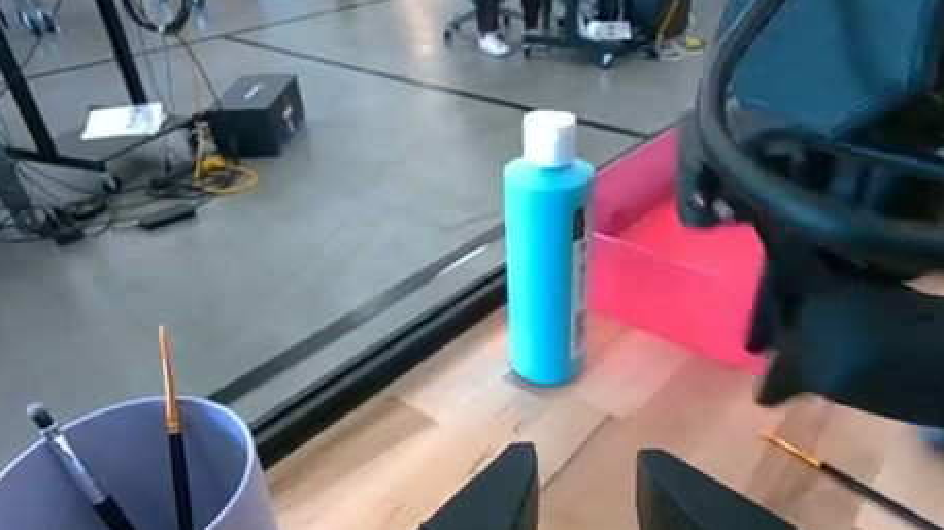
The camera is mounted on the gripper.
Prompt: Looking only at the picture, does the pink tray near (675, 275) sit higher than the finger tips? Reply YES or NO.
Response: YES.

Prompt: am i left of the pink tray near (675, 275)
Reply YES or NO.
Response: YES

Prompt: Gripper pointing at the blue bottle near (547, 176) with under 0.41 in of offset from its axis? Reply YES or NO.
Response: NO

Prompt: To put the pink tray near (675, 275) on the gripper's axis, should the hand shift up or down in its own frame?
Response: Go down.

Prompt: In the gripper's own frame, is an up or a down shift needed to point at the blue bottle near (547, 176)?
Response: Move up.

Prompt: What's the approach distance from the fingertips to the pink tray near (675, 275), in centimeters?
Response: Roughly 32.1 cm ahead of the tips.

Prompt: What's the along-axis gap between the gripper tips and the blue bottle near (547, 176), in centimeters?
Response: That'd be 26.5 cm.

